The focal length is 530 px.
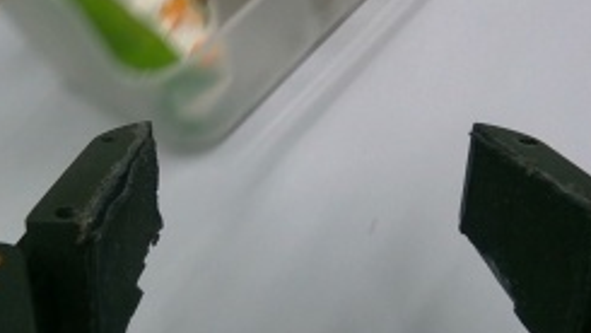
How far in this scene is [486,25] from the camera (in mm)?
236

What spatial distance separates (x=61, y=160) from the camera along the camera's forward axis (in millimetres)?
241

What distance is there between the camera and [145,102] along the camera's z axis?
0.189 metres

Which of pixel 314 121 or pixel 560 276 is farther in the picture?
pixel 314 121

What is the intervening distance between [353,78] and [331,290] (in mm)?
99

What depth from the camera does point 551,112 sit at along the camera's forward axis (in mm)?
201

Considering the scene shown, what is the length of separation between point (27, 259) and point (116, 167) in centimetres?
1.9

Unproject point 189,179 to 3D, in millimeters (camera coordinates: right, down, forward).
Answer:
(-44, 5, 218)

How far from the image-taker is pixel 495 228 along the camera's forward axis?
9.3 cm

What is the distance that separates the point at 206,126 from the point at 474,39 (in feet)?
0.411

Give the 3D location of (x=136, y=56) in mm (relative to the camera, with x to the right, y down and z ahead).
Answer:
(-58, -40, 186)

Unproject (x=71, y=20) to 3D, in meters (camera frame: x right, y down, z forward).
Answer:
(-0.075, -0.049, 0.168)

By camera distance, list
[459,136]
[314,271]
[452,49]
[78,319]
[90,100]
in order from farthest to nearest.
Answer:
[90,100]
[452,49]
[459,136]
[314,271]
[78,319]

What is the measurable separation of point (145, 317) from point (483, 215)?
0.132 m

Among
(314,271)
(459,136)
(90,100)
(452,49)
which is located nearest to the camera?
(314,271)

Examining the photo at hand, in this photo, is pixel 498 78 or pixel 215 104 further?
pixel 498 78

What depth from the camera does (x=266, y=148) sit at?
0.221 meters

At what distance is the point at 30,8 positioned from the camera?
0.193m

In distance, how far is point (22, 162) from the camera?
0.246 metres

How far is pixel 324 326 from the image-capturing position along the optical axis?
0.172 m

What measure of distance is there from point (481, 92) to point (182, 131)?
4.78 inches

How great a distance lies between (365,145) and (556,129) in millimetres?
69
